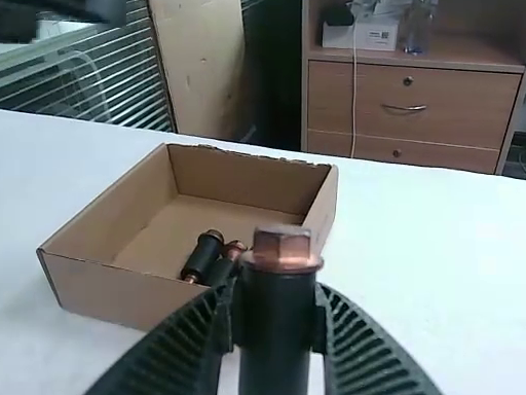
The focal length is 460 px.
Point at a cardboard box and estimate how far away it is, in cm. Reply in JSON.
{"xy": [99, 274], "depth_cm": 27.1}
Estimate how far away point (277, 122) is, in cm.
228.0
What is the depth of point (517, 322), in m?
0.299
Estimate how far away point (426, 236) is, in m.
0.377
